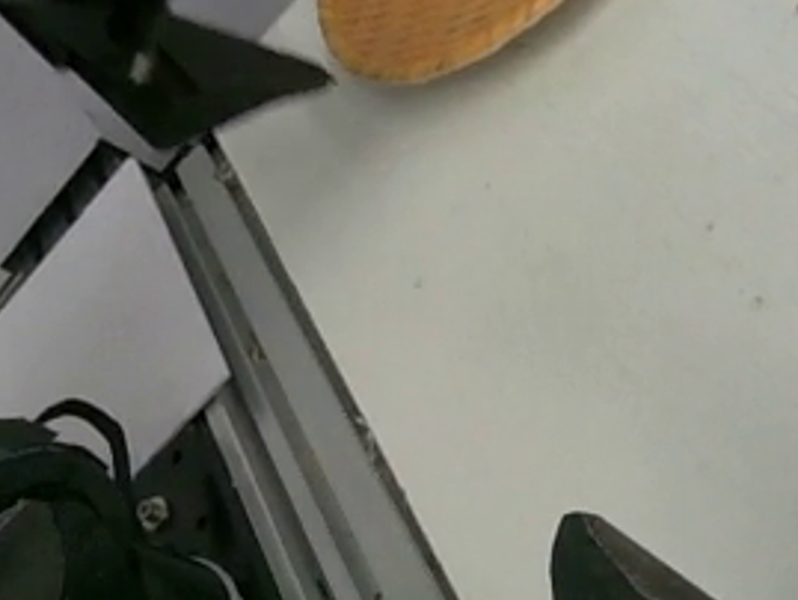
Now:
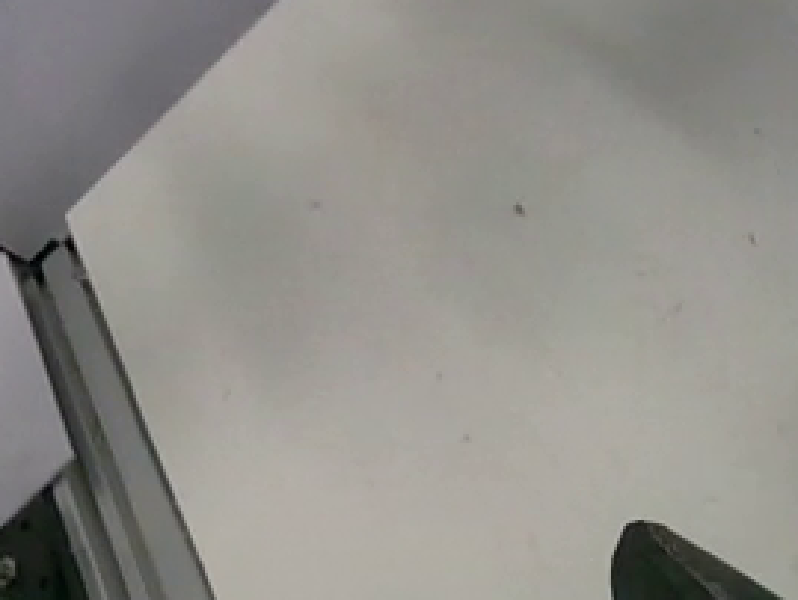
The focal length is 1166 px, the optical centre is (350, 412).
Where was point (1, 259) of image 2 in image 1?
[130, 166]
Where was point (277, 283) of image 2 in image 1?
[472, 149]
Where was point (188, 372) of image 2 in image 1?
[365, 265]
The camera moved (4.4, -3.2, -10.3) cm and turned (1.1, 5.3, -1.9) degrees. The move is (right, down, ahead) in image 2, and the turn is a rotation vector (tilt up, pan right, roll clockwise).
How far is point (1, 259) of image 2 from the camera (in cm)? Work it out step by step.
In image 1: (130, 166)
Lens distortion: small
With the camera's turn undone = (130, 166) rotated by (-1.1, -5.3, 1.9) degrees = (25, 175)
Parallax in y = 175 - 259 = -84 px
Pixels from centre = 175 - 412 = -237 px
Depth = (focal length × move down - pixels from centre × move ahead) / parallax = (1166 × (-3.2) - (-237) × (-10.3)) / (-84) = (-3731.2 - 2441.1) / (-84) = -6172.3 / (-84) = 73.5 cm
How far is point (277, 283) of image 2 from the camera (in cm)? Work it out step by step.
In image 1: (472, 149)
Lens distortion: small
With the camera's turn undone = (472, 149) rotated by (-1.1, -5.3, 1.9) degrees = (372, 176)
Parallax in y = 176 - 283 = -107 px
Pixels from centre = 176 - 412 = -236 px
Depth = (focal length × move down - pixels from centre × move ahead) / parallax = (1166 × (-3.2) - (-236) × (-10.3)) / (-107) = (-3731.2 - 2430.8) / (-107) = -6162 / (-107) = 57.6 cm
